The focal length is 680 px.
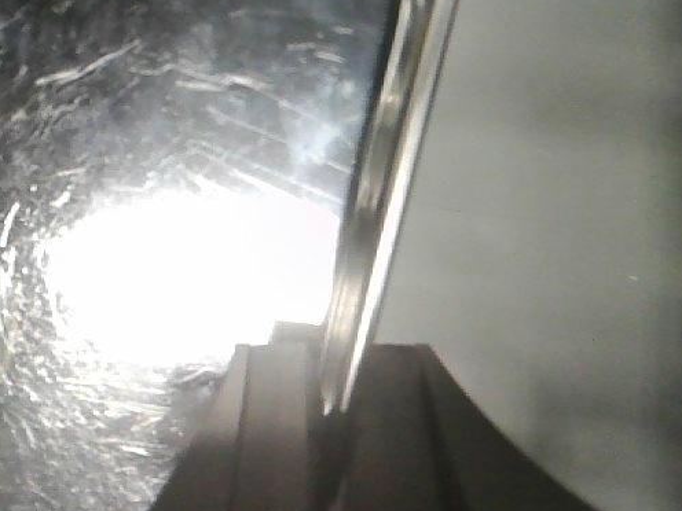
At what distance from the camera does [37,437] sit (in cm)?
15.2

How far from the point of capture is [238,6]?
0.15 metres

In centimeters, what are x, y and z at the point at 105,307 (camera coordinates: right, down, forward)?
(-5.2, 1.1, 15.2)

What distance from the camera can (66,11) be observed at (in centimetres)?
15.3

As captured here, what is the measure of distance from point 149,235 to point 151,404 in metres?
0.04

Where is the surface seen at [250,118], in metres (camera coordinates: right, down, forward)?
(-0.020, -0.031, 0.150)

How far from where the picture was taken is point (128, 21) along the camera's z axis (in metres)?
0.15

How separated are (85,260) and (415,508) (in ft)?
0.33

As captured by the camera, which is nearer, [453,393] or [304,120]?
[453,393]

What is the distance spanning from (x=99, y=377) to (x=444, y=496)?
0.10 m

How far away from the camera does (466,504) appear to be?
0.07 metres

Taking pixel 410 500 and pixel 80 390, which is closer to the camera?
pixel 410 500

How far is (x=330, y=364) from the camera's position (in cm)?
10.6

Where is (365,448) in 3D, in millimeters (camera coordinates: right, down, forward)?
(3, 24, 86)

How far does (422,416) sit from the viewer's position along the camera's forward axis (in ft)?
0.30

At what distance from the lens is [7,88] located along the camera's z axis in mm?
151

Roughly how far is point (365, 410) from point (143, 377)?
76mm

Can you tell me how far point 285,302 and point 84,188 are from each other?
5.2 centimetres

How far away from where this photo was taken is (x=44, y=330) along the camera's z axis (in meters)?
0.15

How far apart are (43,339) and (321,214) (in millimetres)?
67

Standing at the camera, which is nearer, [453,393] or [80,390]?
[453,393]
